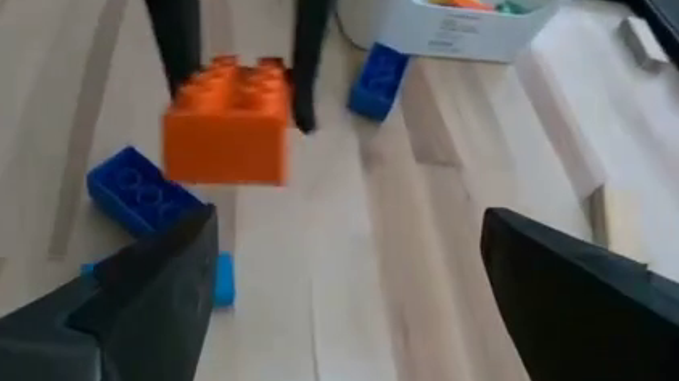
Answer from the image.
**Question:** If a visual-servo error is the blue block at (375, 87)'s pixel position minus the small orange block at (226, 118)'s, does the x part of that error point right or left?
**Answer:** right

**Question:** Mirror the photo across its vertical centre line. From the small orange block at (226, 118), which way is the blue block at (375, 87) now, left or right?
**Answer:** left

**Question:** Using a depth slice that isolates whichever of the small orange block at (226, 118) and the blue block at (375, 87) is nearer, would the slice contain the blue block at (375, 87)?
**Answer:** no

